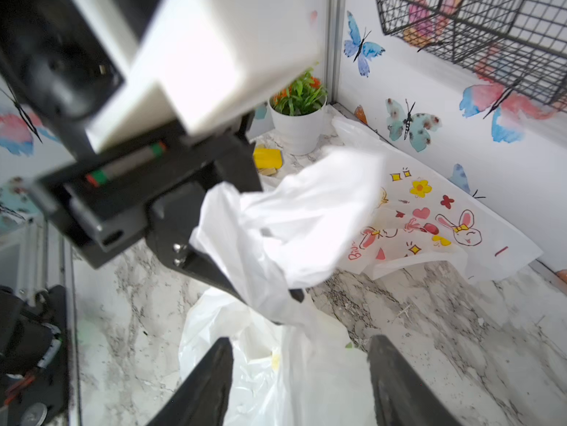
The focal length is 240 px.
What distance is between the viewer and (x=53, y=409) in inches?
13.91

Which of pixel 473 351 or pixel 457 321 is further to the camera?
pixel 457 321

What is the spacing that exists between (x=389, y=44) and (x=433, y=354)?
556 mm

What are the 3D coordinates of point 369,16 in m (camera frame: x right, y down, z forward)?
(0.190, -0.400, 0.525)

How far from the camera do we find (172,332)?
40.3 centimetres

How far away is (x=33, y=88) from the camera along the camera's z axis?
107mm

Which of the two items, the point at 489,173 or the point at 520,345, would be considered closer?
the point at 520,345

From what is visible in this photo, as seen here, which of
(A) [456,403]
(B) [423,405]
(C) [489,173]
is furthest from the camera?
(C) [489,173]

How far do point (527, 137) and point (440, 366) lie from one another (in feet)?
1.174

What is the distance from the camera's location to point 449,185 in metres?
0.443

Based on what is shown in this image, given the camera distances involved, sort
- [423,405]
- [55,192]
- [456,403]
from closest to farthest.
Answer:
[423,405] < [55,192] < [456,403]

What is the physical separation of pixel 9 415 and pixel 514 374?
697mm

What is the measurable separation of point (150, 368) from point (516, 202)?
26.22 inches

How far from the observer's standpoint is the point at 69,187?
8.7 centimetres

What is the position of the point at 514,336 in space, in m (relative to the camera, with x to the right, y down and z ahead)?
(0.344, 0.171, 0.347)

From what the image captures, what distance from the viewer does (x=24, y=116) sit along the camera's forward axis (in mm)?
463

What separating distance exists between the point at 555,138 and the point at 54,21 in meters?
0.549

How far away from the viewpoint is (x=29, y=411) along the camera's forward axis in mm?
353

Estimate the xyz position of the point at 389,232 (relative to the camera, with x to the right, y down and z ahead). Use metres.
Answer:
(0.166, 0.028, 0.374)

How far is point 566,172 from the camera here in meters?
0.346

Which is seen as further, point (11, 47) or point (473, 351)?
point (473, 351)

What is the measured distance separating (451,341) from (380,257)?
0.501ft

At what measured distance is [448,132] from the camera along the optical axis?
1.576ft
